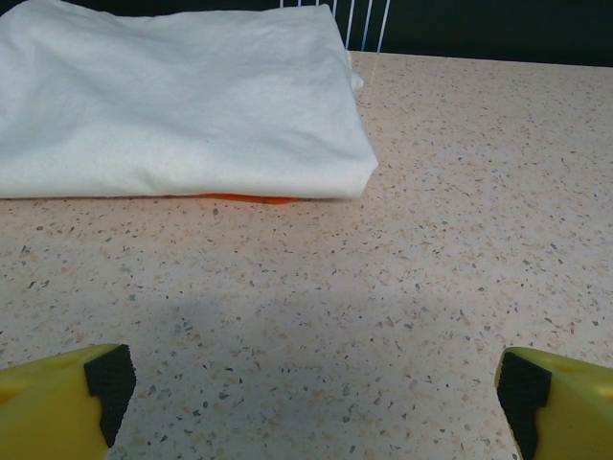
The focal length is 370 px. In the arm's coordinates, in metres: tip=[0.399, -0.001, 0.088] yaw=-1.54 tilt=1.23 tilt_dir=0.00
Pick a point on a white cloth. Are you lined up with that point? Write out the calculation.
White cloth: pixel (217, 101)
Going straight down, the gripper lands at: (295, 445)
Error right in the picture ≈ -0.058 m
Error up in the picture ≈ 0.177 m
Picture right, in the arm's axes = (cos(yaw), sin(yaw)) = (cos(-1.54), sin(-1.54)) = (0.031, -1.000)
Picture up, in the arm's axes = (-sin(yaw), cos(yaw)) = (1.000, 0.031)
Move = error right * picture right + error up * picture up = -0.058 * (0.031, -1.000) + 0.177 * (1.000, 0.031) = (0.175, 0.063) m
New position = tip + move = (0.399, -0.001) + (0.175, 0.063) = (0.574, 0.062) m
Distance to move = sqrt(0.175^2 + 0.063^2) = 0.186 m
Lined up (within 0.02 m)? 0.186 >= 0.02, so no
